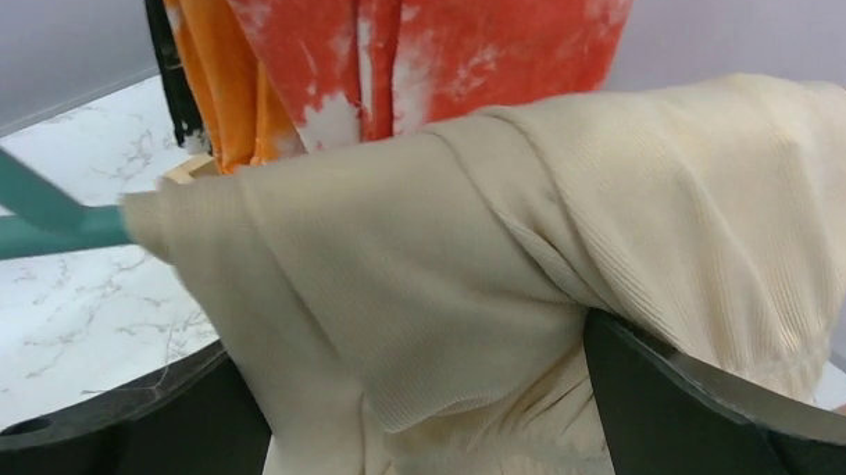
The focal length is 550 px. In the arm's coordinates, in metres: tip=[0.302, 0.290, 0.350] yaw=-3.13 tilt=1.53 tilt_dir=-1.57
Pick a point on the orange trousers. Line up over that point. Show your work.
Orange trousers: at (331, 29)
Going straight down, the gripper lands at: (435, 323)
Gap right in the picture ≈ -0.046 m
Gap up in the picture ≈ 0.152 m
Picture right, in the arm's axes = (cos(yaw), sin(yaw)) = (cos(-3.13), sin(-3.13)) = (-1.000, -0.012)
Picture up, in the arm's axes = (-sin(yaw), cos(yaw)) = (0.012, -1.000)
Move = gap right × picture right + gap up × picture up = -0.046 × (-1.000, -0.012) + 0.152 × (0.012, -1.000) = (0.048, -0.151) m
New position = tip + move = (0.302, 0.290) + (0.048, -0.151) = (0.350, 0.139) m
Distance to move = √(0.048² + (-0.151)²) = 0.158 m
Lined up before moving (within 0.02 m)? 0.158 ≥ 0.02, so no
